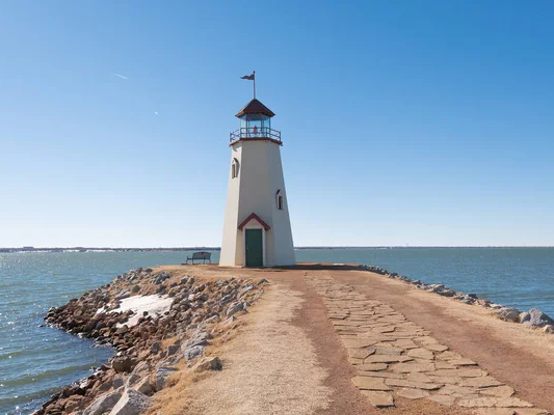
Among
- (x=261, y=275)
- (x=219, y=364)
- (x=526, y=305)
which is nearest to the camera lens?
(x=219, y=364)

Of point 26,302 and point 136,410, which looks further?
point 26,302

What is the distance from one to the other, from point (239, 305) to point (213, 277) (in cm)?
984

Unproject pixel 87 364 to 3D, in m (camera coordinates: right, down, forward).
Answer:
(-7.21, 6.01, 17.79)

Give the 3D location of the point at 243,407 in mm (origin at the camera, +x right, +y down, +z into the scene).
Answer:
(-458, 2757, 6420)

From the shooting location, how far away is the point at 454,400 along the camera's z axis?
6.62 meters

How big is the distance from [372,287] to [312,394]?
41.0 ft

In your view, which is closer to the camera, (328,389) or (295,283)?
(328,389)

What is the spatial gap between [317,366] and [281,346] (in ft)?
4.82

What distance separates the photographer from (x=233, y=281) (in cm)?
2189

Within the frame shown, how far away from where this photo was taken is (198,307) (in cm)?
1976

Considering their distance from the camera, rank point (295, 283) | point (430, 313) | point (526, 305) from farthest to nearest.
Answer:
point (526, 305)
point (295, 283)
point (430, 313)

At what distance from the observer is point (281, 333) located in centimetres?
1070

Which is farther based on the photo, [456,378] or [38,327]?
[38,327]

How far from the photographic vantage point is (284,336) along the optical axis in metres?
10.4

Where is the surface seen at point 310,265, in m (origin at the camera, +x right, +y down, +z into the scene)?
(2.28, 3.97, 32.00)

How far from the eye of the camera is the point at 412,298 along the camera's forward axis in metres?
16.2

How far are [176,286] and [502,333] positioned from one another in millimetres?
17722

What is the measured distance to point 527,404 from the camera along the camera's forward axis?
6448 mm

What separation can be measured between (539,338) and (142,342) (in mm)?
13369

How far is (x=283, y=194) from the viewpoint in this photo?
31.6 meters

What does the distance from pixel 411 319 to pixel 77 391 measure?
31.3 ft

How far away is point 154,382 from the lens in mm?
8520
